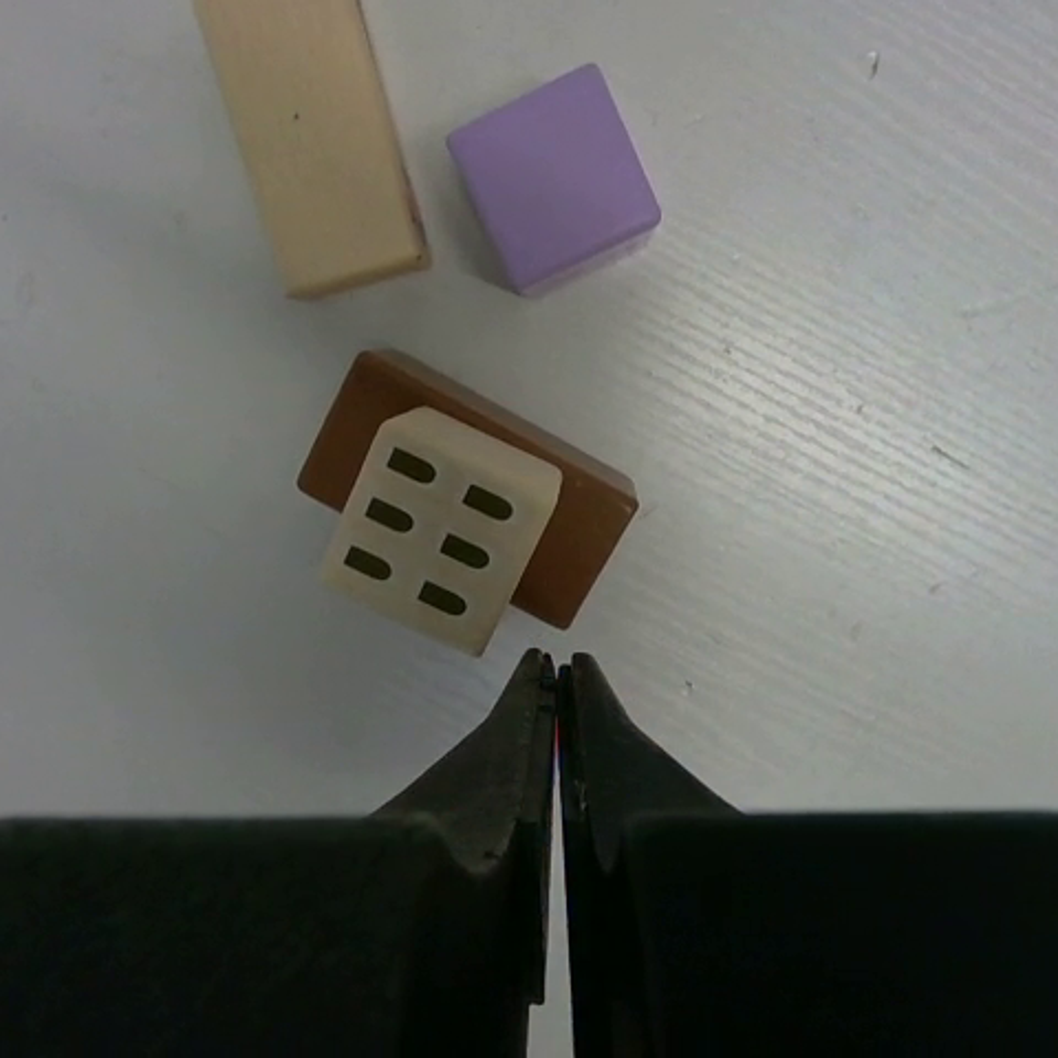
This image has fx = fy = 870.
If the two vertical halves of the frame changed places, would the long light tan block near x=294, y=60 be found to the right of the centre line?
yes
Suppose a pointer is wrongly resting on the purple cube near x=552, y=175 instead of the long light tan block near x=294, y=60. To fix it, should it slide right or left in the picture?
left
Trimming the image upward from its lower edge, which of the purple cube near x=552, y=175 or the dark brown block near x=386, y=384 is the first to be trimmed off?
the dark brown block
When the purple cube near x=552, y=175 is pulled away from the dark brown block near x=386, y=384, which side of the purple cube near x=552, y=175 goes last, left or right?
left
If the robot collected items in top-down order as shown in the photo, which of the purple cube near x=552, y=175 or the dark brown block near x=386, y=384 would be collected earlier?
the purple cube
